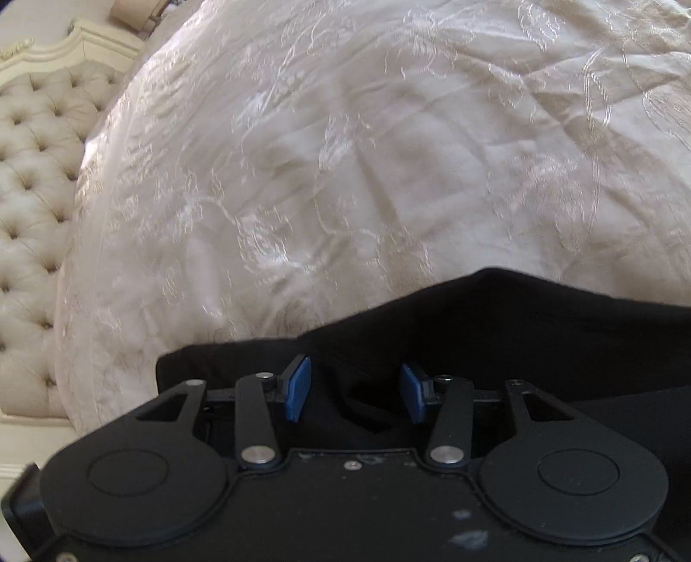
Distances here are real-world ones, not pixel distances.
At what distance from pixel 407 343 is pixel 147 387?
1.168 feet

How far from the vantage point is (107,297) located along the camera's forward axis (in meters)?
0.402

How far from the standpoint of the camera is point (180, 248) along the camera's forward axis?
0.299 metres

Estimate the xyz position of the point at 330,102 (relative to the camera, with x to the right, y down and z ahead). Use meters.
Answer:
(-0.018, -0.131, 0.205)

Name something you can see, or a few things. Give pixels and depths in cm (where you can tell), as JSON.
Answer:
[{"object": "pants", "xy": [518, 337], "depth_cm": 11.8}, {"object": "tufted cream headboard", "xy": [35, 195]}, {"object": "embroidered bedspread", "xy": [346, 151], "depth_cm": 18.9}]

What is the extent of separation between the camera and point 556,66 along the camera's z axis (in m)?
0.119

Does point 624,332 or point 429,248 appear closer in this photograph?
point 624,332

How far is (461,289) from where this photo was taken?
0.123m

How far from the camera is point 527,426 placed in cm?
6.0

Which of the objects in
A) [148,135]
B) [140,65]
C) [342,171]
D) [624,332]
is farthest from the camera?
[140,65]

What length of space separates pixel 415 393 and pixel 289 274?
0.423ft

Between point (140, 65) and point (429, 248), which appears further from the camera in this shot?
point (140, 65)

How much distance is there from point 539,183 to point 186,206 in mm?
330

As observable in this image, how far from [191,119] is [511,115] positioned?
413 millimetres

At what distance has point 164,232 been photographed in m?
0.334

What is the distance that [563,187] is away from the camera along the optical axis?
0.393 ft

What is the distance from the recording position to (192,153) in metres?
0.330

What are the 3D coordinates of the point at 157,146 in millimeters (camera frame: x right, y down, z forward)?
(-335, -233, 431)
